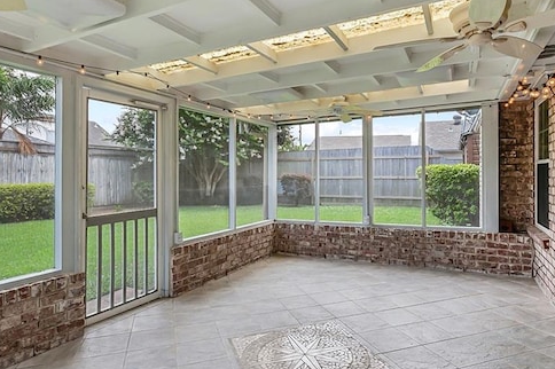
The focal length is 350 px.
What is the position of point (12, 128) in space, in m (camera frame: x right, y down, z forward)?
(-2.25, -0.48, 3.05)

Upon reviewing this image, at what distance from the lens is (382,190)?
610cm

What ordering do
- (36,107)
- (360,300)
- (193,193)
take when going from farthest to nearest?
(193,193)
(360,300)
(36,107)

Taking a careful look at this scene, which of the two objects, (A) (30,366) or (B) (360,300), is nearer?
(A) (30,366)

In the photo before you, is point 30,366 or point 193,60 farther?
point 193,60

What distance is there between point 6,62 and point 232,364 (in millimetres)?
3064

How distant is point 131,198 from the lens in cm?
416

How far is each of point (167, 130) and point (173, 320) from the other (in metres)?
2.25

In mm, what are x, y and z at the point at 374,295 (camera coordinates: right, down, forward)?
(1206, 1365, 4420)

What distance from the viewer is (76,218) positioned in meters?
3.47

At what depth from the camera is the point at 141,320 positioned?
12.5 feet

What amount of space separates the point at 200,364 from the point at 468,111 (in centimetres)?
513

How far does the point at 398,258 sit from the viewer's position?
19.3 ft

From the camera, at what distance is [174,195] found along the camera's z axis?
15.2 ft

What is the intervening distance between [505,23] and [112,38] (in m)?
3.00

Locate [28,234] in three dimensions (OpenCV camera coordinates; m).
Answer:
(-2.17, 0.43, 3.17)

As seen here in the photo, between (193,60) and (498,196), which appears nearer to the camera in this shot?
(193,60)

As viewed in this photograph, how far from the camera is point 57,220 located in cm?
336

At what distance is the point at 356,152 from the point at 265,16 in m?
4.14

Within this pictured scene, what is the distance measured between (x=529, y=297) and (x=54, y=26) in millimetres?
5552

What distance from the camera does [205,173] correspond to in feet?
17.3

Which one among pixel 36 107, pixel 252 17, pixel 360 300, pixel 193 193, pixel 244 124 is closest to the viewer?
pixel 252 17

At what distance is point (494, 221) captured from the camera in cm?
524
